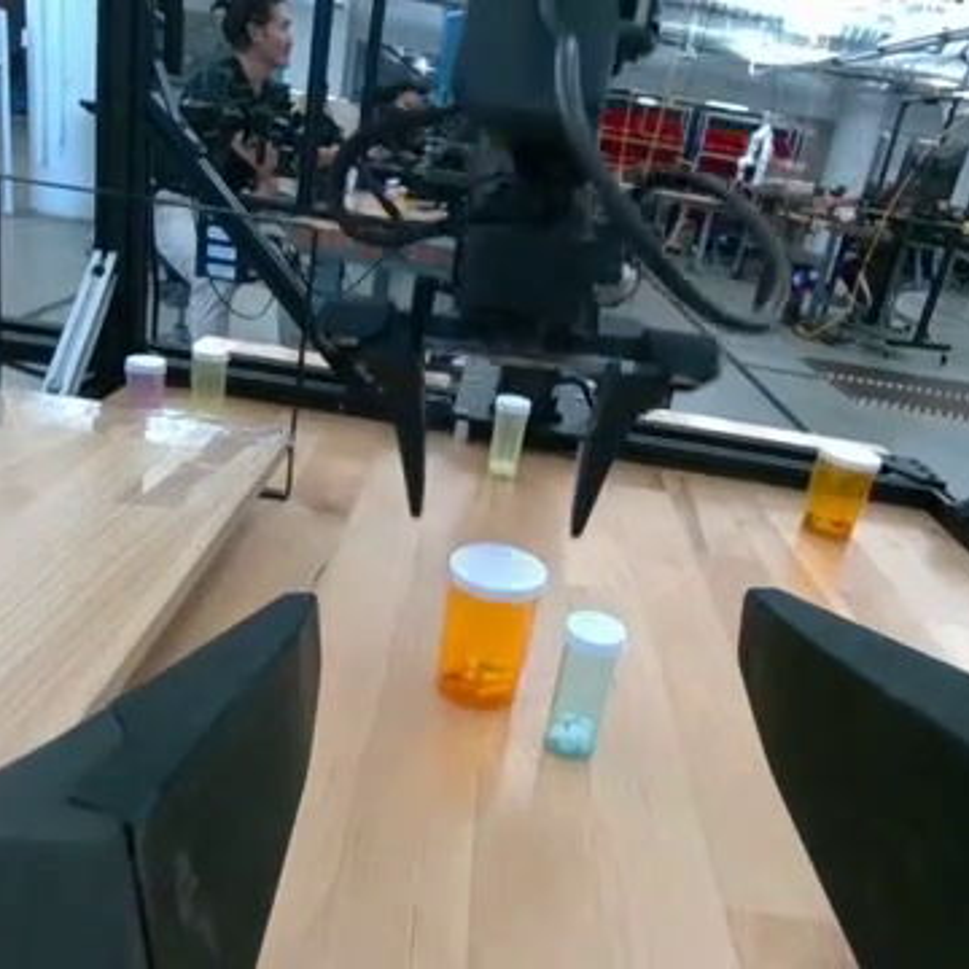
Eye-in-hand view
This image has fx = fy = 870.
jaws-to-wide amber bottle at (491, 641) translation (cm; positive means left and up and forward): (+0.1, -15.3, +25.2)
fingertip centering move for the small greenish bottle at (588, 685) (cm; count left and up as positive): (-4.0, -15.7)
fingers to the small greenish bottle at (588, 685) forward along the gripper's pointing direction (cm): 22.3
